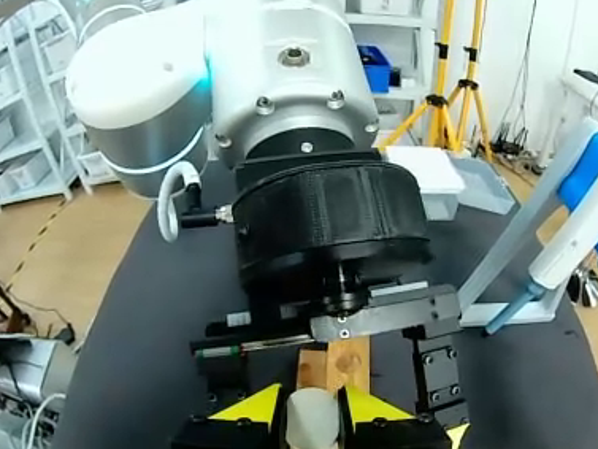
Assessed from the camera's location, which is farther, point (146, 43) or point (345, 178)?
point (146, 43)

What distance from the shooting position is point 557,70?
1794 millimetres

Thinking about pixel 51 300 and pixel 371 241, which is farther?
pixel 51 300

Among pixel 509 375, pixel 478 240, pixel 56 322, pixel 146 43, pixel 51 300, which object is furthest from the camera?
pixel 51 300

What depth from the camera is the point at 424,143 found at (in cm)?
197.6

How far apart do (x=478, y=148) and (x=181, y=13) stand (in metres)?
2.426

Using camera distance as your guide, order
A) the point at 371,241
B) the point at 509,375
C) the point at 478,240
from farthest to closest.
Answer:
the point at 478,240, the point at 509,375, the point at 371,241

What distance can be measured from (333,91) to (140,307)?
393 mm

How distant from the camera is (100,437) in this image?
0.895 feet

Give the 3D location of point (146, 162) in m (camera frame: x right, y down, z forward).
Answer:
(-0.119, -0.051, 0.242)

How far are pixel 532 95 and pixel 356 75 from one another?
2680mm

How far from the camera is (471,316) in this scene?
1.155 ft

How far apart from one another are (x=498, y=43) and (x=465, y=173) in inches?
77.68

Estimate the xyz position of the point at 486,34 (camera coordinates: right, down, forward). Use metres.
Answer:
(1.225, -1.343, 1.744)

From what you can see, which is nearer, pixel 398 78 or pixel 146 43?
pixel 146 43

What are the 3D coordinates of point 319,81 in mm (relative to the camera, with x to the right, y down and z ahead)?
(9, -69, 151)

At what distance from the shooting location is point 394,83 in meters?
1.699

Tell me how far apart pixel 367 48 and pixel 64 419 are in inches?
88.06

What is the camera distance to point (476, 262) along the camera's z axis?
42.9cm

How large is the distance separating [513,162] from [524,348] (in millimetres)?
2312

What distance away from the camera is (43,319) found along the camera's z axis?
1.341m

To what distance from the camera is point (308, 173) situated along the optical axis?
91 millimetres

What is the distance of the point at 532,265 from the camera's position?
0.665 feet
